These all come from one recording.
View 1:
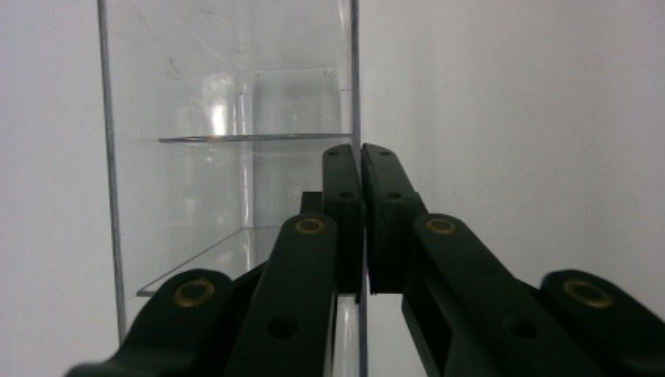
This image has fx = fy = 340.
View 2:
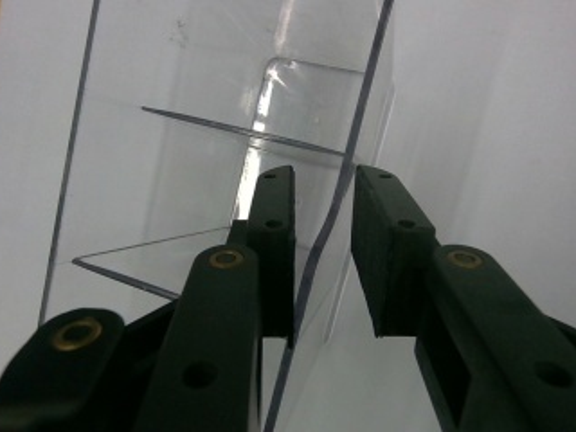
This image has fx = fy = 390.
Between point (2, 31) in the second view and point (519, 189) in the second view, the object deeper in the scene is point (2, 31) in the second view.
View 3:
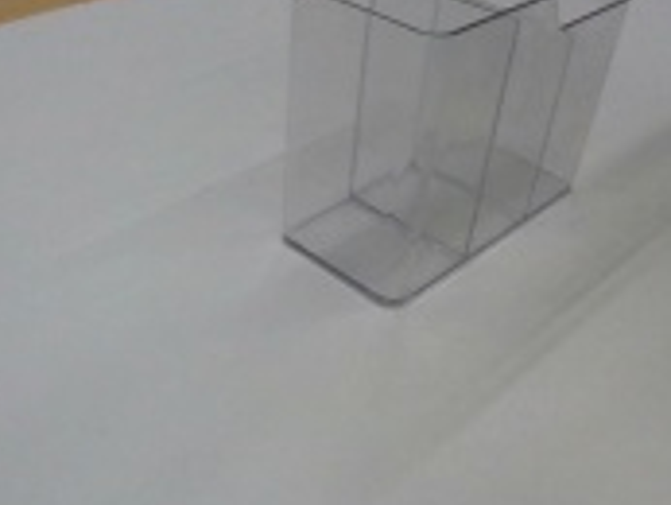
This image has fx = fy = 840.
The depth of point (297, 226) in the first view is 8 cm.
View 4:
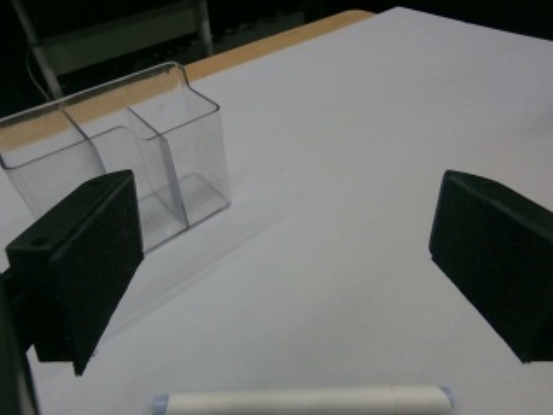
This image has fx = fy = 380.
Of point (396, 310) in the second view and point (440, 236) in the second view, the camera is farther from point (440, 236) in the second view.
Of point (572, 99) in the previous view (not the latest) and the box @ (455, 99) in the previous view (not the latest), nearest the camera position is the box @ (455, 99) in the previous view (not the latest).
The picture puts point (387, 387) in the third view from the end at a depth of 18 cm.
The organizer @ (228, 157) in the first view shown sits 20 cm from the camera.
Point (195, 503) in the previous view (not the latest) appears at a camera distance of 23 cm.
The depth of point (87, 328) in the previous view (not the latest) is 29 cm.
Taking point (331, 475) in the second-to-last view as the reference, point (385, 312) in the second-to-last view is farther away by 6 cm.
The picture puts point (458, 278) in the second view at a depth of 7 cm.
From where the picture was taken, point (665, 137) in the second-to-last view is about 42 cm away.
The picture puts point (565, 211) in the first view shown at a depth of 19 cm.
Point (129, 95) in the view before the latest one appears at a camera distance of 42 cm.
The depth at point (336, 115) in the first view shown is 19 cm.
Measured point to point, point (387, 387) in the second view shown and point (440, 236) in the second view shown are 8 cm apart.
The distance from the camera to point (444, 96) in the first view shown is 19 cm.
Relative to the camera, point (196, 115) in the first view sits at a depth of 20 cm.
